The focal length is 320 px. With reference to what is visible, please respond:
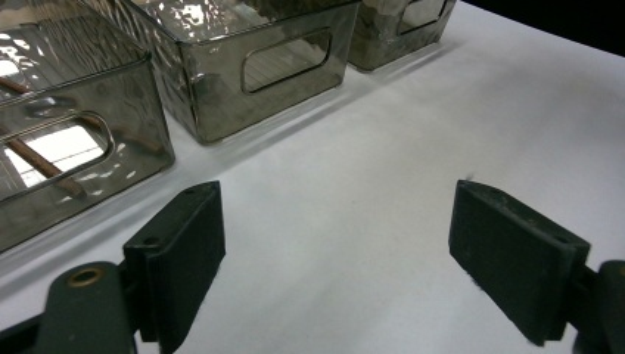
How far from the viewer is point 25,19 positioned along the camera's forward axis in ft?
1.01

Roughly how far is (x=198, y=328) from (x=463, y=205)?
128 millimetres

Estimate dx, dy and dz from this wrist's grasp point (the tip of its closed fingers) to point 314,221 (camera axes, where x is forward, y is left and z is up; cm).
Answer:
(8.2, 0.8, -2.0)

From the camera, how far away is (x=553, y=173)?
25.0cm

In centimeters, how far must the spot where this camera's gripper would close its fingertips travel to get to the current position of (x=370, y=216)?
9.5

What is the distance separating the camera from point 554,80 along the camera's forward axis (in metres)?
0.36

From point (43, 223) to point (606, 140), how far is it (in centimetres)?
42.9

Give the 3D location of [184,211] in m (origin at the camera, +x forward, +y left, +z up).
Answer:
(0.078, 0.031, -0.008)

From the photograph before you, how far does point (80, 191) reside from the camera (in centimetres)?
17.1

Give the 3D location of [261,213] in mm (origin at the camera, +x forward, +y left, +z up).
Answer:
(196, 31, -22)

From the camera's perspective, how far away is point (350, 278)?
6.83 inches

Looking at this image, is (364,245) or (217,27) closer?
(364,245)

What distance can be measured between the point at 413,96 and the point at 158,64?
0.22 metres

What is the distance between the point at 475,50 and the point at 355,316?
363 millimetres

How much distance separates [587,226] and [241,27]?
36.4 cm

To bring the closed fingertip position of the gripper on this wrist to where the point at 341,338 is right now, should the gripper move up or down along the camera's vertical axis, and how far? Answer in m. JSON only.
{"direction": "down", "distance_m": 0.069}

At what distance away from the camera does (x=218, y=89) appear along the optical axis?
20.2 centimetres

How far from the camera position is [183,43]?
17.3 cm

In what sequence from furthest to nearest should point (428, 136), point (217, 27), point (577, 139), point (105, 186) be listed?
1. point (217, 27)
2. point (577, 139)
3. point (428, 136)
4. point (105, 186)

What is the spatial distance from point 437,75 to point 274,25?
0.669ft

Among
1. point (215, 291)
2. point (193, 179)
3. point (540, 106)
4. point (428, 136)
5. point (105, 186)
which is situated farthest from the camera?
point (540, 106)

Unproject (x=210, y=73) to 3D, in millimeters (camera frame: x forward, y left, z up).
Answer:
(189, 61, 62)

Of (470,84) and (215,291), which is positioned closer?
(215,291)

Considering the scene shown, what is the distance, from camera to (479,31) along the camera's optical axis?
0.43m

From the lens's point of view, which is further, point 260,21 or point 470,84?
point 260,21

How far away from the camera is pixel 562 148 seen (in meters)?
0.27

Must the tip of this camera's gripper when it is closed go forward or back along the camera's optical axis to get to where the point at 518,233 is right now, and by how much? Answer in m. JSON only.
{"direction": "back", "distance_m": 0.041}
